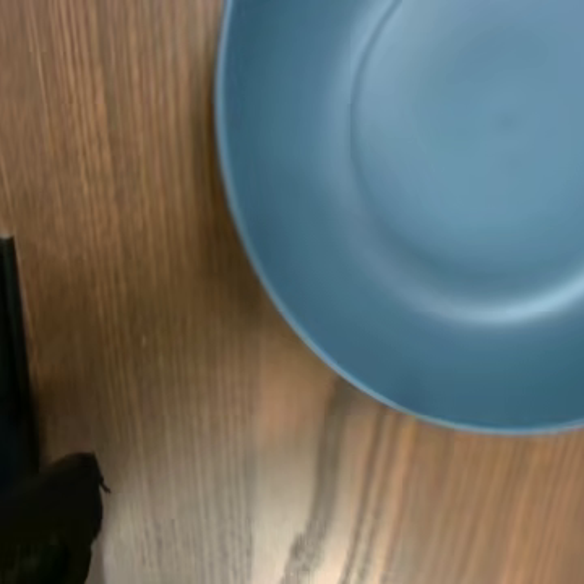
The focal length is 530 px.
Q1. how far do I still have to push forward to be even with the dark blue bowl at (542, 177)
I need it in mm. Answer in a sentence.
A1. The gripper's remaining advance to be level with the dark blue bowl at (542, 177) is 131 mm.

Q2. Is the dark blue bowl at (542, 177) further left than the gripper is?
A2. no

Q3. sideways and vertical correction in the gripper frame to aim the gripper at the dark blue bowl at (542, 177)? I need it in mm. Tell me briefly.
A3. The gripper should go 74 mm right and 23 mm up.

